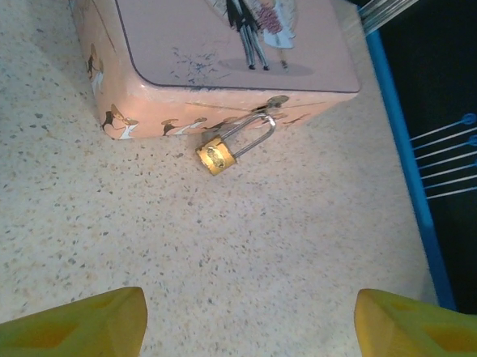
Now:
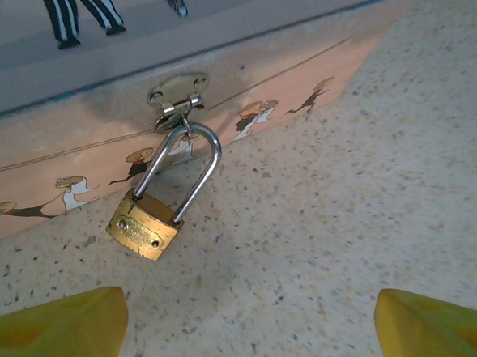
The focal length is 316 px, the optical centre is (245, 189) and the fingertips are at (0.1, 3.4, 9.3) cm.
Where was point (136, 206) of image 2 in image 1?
[223, 143]
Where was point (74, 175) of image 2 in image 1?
[206, 118]
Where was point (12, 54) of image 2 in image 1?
[234, 64]
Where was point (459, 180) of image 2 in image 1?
[343, 184]
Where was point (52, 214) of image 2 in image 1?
[168, 133]
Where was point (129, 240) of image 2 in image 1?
[208, 159]
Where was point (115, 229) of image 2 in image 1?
[204, 152]
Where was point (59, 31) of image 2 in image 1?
[249, 61]
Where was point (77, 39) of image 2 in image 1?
[254, 67]
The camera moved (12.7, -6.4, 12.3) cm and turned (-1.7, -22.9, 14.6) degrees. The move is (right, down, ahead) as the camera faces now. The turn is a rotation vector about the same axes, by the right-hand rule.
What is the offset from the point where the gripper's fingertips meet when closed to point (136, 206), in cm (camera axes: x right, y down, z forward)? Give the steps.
In image 1: (223, 143)
Lens distortion: small
Corrected for the turn = (223, 143) rotated by (1.7, 22.9, -14.6) degrees = (339, 122)
Disparity in x = 339 - 136 = 203 px
Pixels from centre = 339 - 245 = 94 px
Depth = (focal length × move right - pixels from centre × move ahead) / disparity = (316 × 12.7 - 94 × 12.3) / 203 = (4013.2 - 1156.2) / 203 = 2857 / 203 = 14.1 cm
Right of the camera = (x - centre x) × depth / focal length = (136 - 245) × 14.1 / 316 = -4.9 cm
Down from the camera = (y - centre y) × depth / focal length = (206 - 189) × 14.1 / 316 = 0.8 cm
Offset = (right, down, depth) - fingertips = (-4.9, 0.8, 14.1) - (0.1, 3.4, 9.3) = (-5.0, -2.6, 4.8) cm
If I closed now, would that point be between the fingertips? no
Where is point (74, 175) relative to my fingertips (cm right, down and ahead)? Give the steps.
In image 1: (206, 118)
Lens distortion: small
Corrected for the turn = (206, 118) rotated by (1.7, 22.9, -14.6) degrees = (315, 103)
Disparity in x = 315 - 74 = 241 px
Pixels from centre = 315 - 245 = 70 px
Depth = (focal length × move right - pixels from centre × move ahead) / disparity = (316 × 12.7 - 70 × 12.3) / 241 = (4013.2 - 861) / 241 = 3152.2 / 241 = 13.1 cm
Right of the camera = (x - centre x) × depth / focal length = (74 - 245) × 13.1 / 316 = -7.1 cm
Down from the camera = (y - centre y) × depth / focal length = (175 - 189) × 13.1 / 316 = -0.6 cm
Offset = (right, down, depth) - fingertips = (-7.1, -0.6, 13.1) - (0.1, 3.4, 9.3) = (-7.2, -4.0, 3.8) cm
If I closed now, would that point be between the fingertips? no
